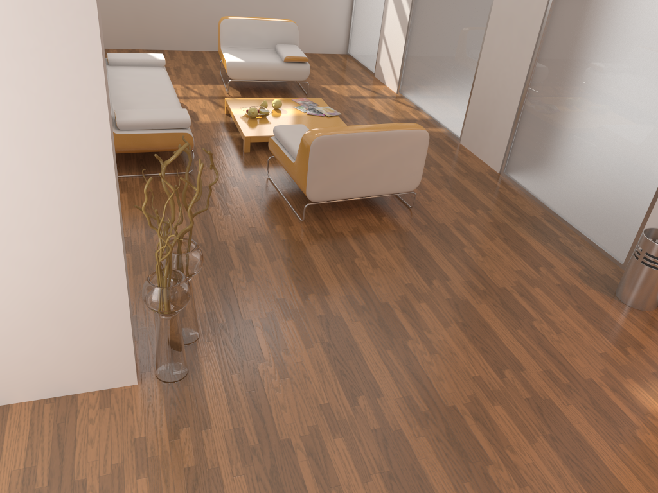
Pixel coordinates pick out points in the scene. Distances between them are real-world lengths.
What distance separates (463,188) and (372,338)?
2.17m

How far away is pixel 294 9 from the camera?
771cm

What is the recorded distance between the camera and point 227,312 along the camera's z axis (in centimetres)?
308

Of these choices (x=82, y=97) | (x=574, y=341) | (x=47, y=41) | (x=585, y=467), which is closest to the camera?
(x=47, y=41)

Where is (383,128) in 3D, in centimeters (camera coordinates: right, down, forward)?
(37, -80, 384)

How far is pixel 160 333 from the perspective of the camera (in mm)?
2486

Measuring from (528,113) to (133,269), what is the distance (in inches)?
131

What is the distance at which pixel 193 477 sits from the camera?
221 cm

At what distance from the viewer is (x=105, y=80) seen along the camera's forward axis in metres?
1.93

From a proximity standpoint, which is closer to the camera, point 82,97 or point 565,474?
point 82,97

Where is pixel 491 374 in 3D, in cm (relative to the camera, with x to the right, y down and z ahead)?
(82, 65, 287)

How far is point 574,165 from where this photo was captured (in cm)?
423

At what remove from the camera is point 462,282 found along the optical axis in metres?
3.55

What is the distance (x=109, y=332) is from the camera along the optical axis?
7.82 feet

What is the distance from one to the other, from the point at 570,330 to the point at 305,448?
5.72 ft

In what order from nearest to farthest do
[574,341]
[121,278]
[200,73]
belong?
[121,278] < [574,341] < [200,73]

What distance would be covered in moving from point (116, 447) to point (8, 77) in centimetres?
144

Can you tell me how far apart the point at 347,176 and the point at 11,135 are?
2.34 metres

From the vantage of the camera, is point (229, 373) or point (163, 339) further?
point (229, 373)

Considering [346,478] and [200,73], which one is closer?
[346,478]

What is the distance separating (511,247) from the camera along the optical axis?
3.98m

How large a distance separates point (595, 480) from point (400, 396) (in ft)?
2.89

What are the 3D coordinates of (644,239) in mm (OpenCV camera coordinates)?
(1854, -43, 3351)
